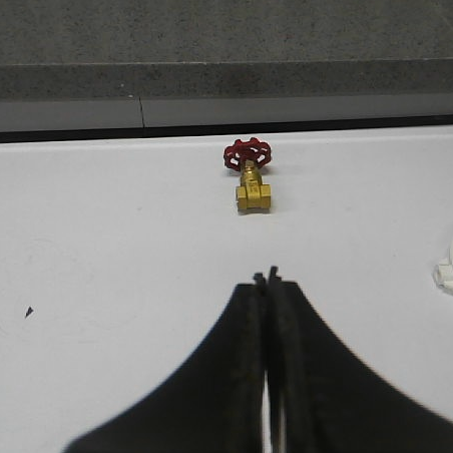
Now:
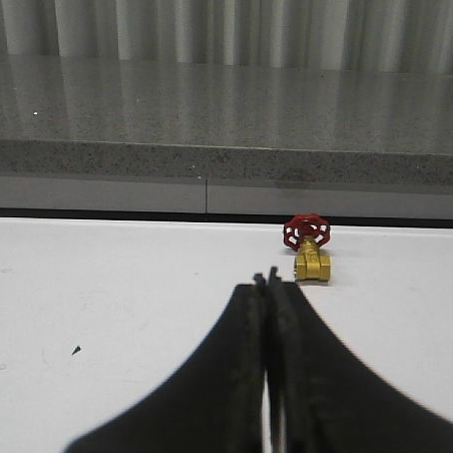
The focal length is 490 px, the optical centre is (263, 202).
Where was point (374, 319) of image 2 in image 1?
[311, 249]
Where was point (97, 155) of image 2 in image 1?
[12, 79]
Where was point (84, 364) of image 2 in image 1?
[39, 327]
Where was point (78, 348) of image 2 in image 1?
[30, 309]
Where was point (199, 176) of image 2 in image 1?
[131, 95]
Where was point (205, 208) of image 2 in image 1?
[142, 122]
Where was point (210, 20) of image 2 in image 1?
out of view
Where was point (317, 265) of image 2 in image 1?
[257, 195]
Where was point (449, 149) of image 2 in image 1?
[395, 50]
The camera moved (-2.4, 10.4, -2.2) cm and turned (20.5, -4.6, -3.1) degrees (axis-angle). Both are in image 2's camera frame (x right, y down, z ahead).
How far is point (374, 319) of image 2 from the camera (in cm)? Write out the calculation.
In image 1: (311, 249)
Lens distortion: small
With the camera's turn undone = (311, 249) rotated by (-20.5, 4.6, 3.1) degrees = (351, 447)
Parallax in y = 447 - 319 = 128 px
Pixels from centre = 447 - 202 = 245 px
Depth = (focal length * move down - pixels from centre * move ahead) / parallax = (490 * 10.4 - 245 * (-2.2)) / 128 = (5096 - (-539)) / 128 = 5635 / 128 = 44.0 cm
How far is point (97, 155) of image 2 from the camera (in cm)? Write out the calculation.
In image 1: (12, 79)
Lens distortion: small
With the camera's turn undone = (12, 79) rotated by (-20.5, 4.6, 3.1) degrees = (68, 247)
Parallax in y = 247 - 155 = 92 px
Pixels from centre = 247 - 202 = 45 px
Depth = (focal length * move down - pixels from centre * move ahead) / parallax = (490 * 10.4 - 45 * (-2.2)) / 92 = (5096 - (-99)) / 92 = 5195 / 92 = 56.5 cm
